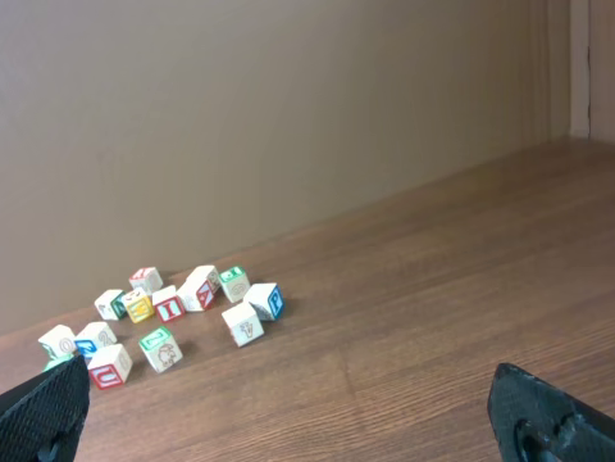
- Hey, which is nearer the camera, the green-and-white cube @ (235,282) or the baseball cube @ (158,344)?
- the baseball cube
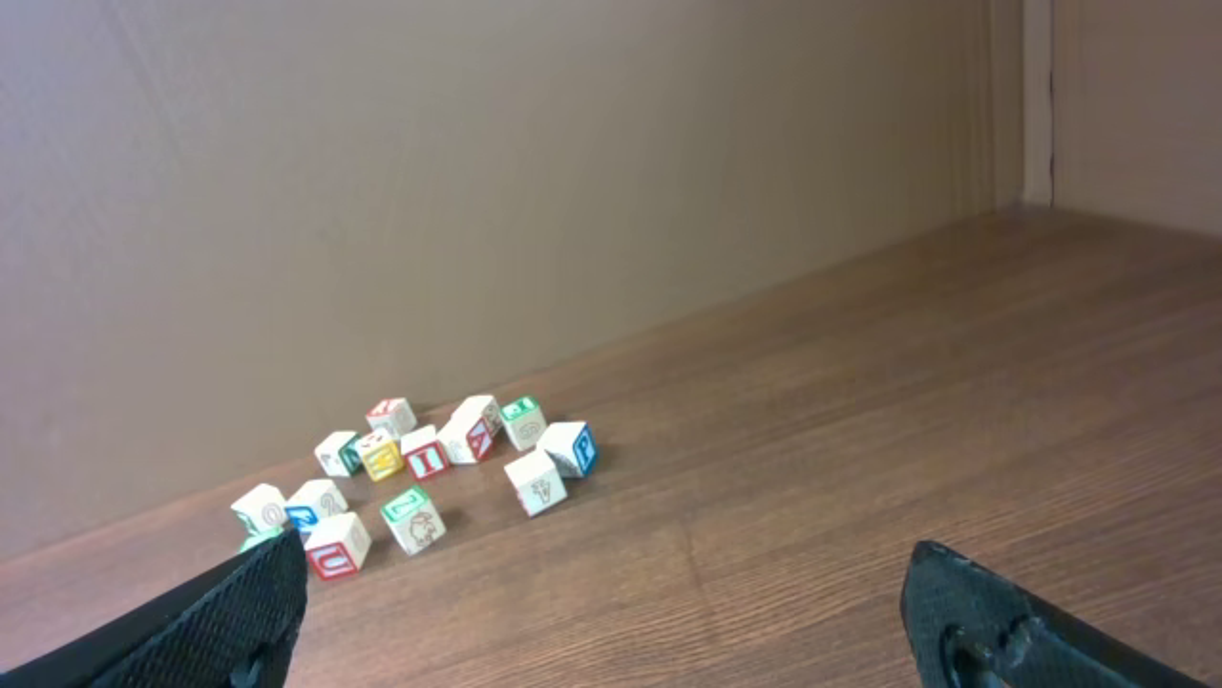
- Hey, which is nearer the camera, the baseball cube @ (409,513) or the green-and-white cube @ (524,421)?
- the baseball cube
